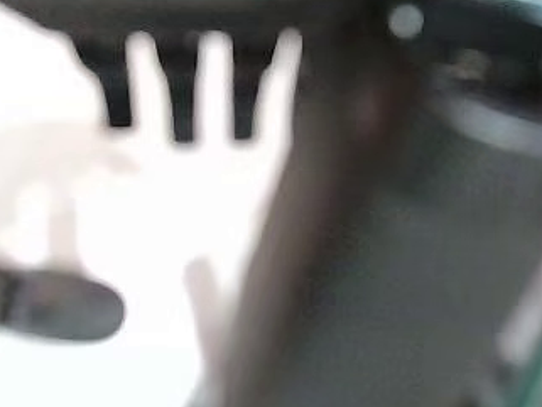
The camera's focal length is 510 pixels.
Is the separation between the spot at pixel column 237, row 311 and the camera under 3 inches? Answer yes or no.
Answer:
No.
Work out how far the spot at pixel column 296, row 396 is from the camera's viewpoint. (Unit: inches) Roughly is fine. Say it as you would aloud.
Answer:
Three inches.
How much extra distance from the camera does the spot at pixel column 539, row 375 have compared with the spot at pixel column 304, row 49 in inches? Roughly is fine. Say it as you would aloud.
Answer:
Three inches.
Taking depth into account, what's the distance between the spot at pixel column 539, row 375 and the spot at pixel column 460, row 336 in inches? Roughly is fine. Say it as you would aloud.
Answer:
Four inches.
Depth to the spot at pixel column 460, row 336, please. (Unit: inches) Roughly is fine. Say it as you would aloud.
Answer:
Three inches.
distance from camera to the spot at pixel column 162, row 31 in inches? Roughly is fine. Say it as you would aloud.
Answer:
Three inches.
